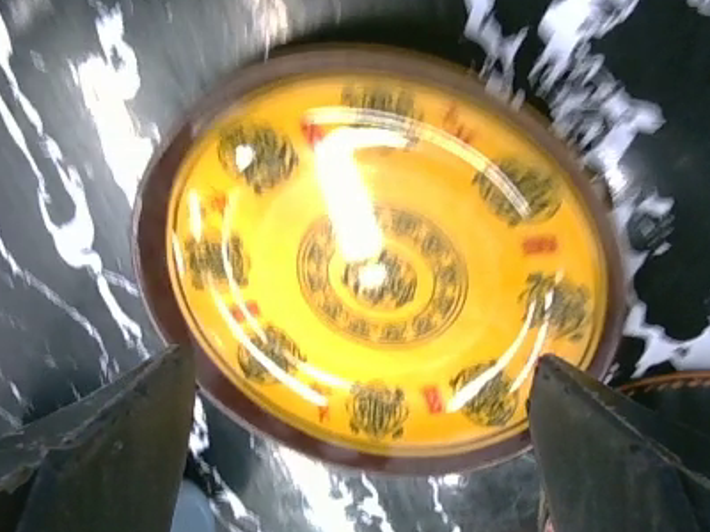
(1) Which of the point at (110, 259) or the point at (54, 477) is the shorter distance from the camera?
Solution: the point at (54, 477)
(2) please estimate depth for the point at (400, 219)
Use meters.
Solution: 0.208 m
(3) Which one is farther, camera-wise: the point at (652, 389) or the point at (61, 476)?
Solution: the point at (652, 389)
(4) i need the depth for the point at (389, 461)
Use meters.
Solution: 0.250 m
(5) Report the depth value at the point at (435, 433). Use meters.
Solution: 0.244 m
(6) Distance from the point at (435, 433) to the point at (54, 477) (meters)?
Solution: 0.176 m
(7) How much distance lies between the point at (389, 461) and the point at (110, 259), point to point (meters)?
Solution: 0.124 m
